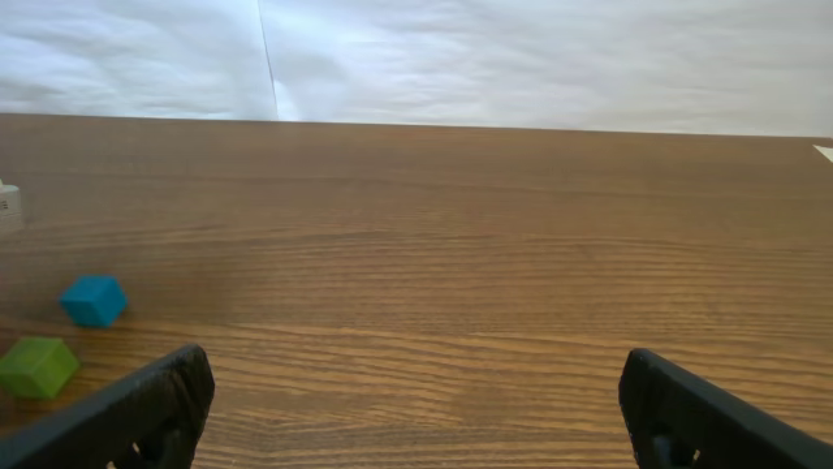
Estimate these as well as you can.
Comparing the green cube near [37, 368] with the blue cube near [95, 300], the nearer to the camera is the green cube.
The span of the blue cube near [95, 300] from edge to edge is 4.2 centimetres.
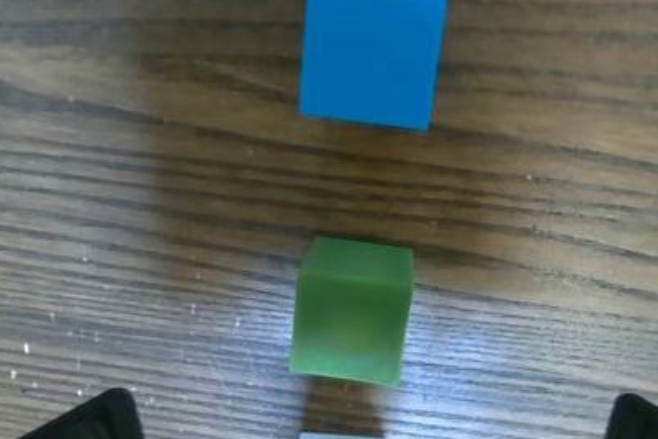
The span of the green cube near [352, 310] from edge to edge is 2.5 centimetres.
